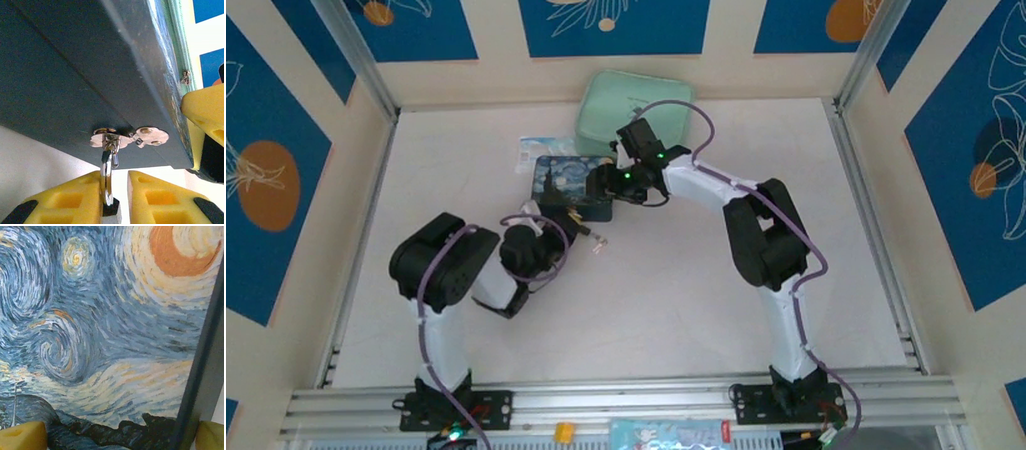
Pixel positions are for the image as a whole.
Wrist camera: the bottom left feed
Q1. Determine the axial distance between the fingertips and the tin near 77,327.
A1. 0.8 centimetres

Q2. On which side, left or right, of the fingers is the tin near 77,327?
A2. left

